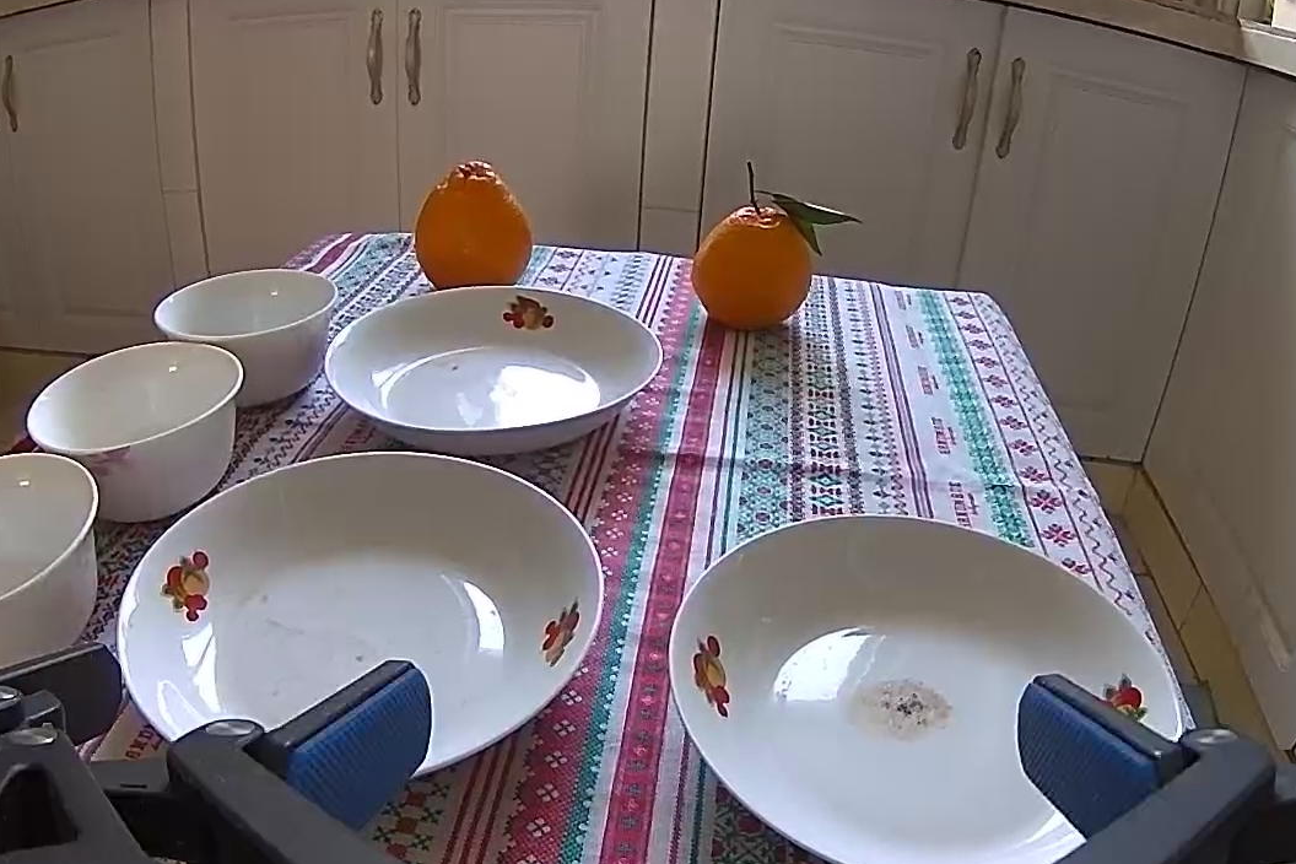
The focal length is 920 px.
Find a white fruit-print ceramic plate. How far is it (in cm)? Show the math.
Pixel: (462, 368)
Opposite edges: (327, 371), (655, 371)
Span in the image = 655 - 327 = 328 px
Actual span: about 17.8 cm
Depth = focal length * actual span / span in the image = 920 * 17.8 / 328 = 49.9 cm
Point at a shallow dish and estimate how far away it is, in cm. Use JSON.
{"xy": [851, 662], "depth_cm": 33.8}
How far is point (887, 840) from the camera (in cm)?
26.7
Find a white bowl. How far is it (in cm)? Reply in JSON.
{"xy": [155, 401], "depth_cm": 39.8}
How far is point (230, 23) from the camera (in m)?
1.124
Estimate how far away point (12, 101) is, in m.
1.172
